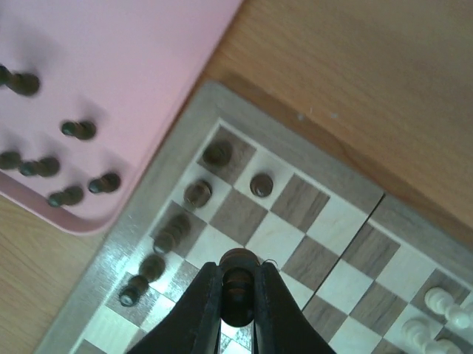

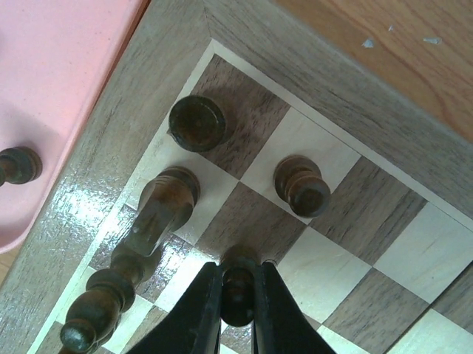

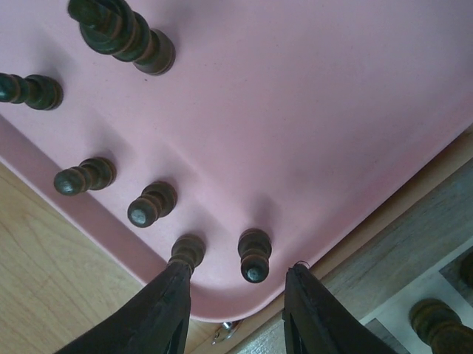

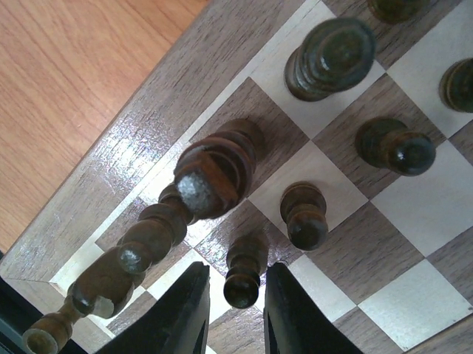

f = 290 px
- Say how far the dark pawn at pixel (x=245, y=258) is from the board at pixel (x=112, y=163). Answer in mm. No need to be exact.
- 62 mm.
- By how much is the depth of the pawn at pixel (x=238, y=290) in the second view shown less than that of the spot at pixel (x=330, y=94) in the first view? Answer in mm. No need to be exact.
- 131 mm.
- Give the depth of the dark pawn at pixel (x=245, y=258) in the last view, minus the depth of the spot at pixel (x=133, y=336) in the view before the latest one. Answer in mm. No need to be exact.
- 47 mm.
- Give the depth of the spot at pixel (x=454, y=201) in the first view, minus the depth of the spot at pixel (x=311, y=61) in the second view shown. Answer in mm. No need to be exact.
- 126 mm.
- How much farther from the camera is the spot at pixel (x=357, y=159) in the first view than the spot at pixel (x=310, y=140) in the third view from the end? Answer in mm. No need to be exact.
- 121 mm.
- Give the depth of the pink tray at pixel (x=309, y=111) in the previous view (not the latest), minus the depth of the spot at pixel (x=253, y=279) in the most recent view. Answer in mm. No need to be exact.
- 36 mm.
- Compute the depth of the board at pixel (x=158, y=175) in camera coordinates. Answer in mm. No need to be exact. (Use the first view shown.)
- 199 mm.
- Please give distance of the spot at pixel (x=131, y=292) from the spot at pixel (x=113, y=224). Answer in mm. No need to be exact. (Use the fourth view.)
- 35 mm.
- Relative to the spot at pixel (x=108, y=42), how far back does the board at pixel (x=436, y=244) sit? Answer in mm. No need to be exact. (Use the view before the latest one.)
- 30 mm.
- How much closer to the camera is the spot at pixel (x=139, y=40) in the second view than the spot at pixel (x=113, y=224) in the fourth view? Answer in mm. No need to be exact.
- 25 mm.
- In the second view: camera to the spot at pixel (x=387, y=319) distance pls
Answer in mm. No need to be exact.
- 112 mm.
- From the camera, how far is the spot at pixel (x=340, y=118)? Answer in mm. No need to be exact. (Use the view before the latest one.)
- 124 mm.
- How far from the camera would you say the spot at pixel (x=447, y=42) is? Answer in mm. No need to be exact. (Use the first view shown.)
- 209 mm.
